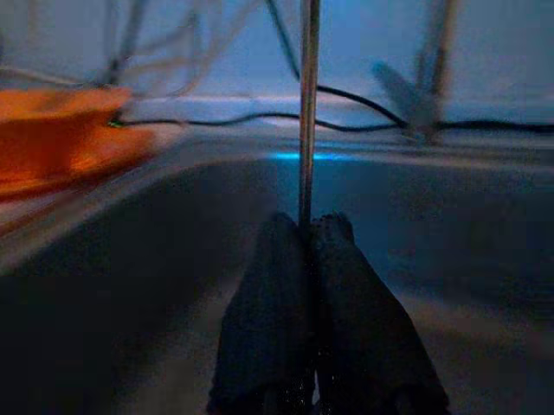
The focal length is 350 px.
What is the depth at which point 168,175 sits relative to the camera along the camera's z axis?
1.056ft

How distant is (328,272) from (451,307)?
34.7cm

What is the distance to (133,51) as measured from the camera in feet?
1.49

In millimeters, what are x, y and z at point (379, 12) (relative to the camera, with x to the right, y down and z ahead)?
(103, -196, 353)

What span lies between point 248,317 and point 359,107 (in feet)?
1.22

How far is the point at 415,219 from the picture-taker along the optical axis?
0.34 m

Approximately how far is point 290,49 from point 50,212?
0.995 feet

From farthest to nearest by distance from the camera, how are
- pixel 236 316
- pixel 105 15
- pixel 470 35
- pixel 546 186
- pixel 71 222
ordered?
pixel 105 15, pixel 470 35, pixel 546 186, pixel 71 222, pixel 236 316

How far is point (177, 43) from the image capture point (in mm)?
442

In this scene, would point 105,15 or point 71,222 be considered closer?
point 71,222

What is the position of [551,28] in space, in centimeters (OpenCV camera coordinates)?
(25.6, -16.4, 32.5)

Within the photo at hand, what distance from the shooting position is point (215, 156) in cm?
36.1

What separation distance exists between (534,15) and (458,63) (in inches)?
2.73

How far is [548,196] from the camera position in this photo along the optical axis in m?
0.30

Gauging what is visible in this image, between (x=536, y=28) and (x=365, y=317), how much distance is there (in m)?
0.40

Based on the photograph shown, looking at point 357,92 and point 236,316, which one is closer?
point 236,316

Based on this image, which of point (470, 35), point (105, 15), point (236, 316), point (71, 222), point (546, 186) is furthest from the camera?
point (105, 15)

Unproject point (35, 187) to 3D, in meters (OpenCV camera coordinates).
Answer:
(-0.189, -0.012, 0.264)

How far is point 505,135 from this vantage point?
35.6 cm

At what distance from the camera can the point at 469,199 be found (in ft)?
1.05

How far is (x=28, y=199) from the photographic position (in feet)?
0.86

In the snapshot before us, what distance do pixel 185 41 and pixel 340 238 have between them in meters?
0.44

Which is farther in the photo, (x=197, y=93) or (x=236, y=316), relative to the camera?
(x=197, y=93)
